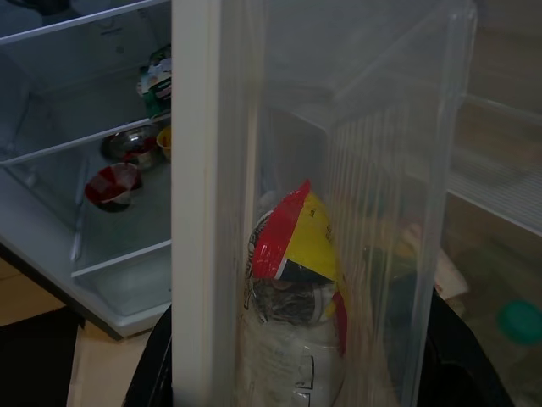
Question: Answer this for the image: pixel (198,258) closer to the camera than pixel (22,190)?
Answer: Yes

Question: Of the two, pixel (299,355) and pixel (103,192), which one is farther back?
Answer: Pixel (103,192)

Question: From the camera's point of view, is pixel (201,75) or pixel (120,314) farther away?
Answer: Pixel (120,314)

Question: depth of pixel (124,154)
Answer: 846 millimetres

